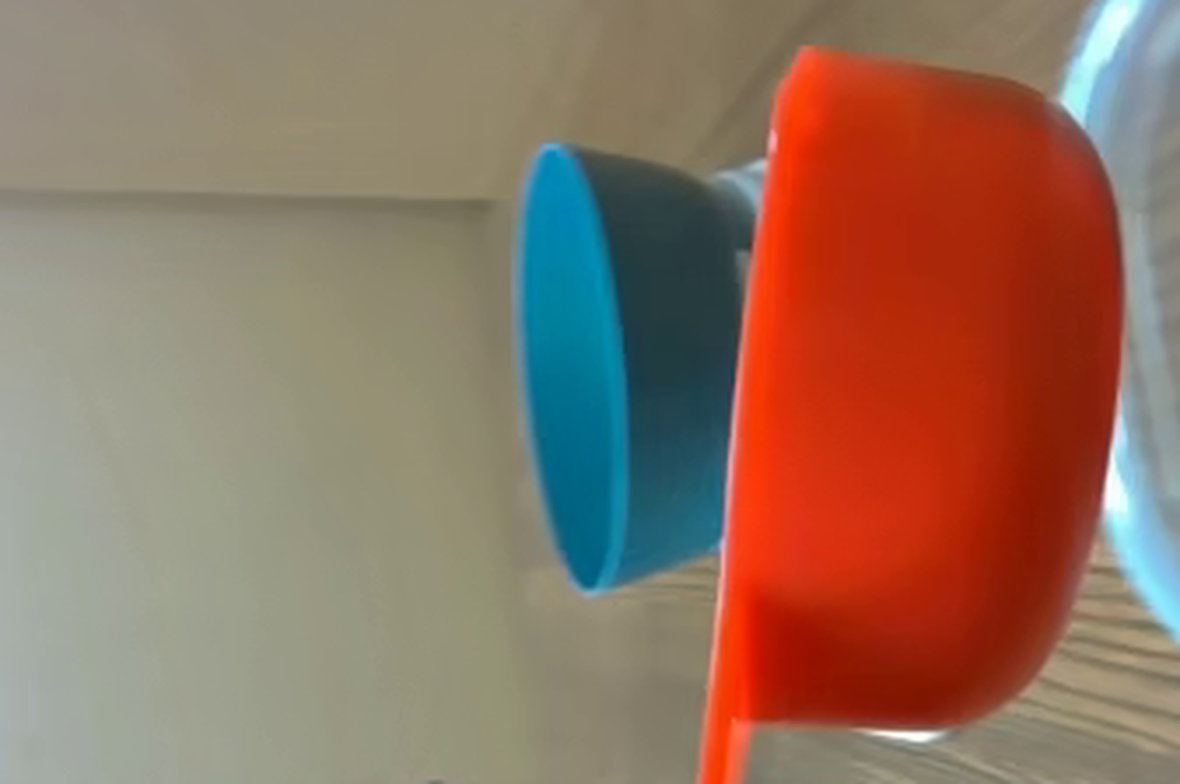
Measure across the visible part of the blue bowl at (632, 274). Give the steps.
True size ≈ 14.3 cm
Edge pixels: (628, 159), (628, 582)
Apparent size = 582 - 159 = 423 px
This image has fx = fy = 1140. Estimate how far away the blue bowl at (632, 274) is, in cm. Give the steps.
Depth = focal length * true size / apparent size = 1140 * 14.3 / 423 = 38.5 cm
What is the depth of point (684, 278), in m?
0.36
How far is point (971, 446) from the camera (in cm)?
8.9
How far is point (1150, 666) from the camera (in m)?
0.29
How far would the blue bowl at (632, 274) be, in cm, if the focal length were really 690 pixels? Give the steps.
Depth = focal length * true size / apparent size = 690 * 14.3 / 423 = 23.3 cm
